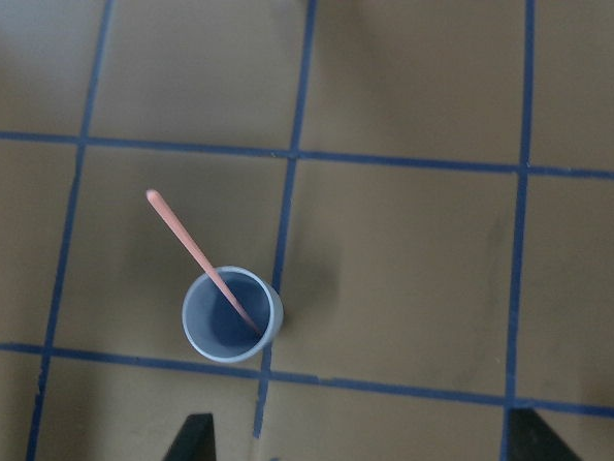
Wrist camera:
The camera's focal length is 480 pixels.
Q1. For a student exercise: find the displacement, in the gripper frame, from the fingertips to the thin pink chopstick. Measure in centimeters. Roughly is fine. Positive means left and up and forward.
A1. (10, 3, 20)

